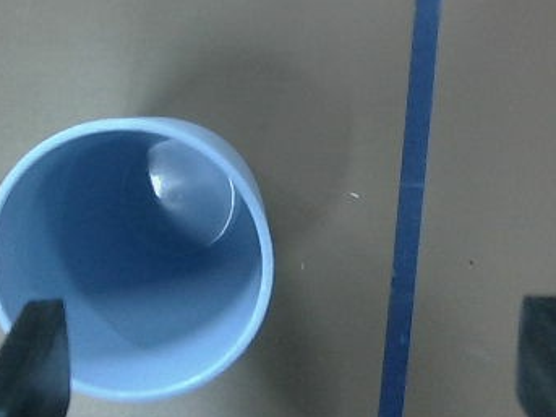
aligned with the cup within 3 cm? No
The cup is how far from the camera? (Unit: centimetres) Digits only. 30.5
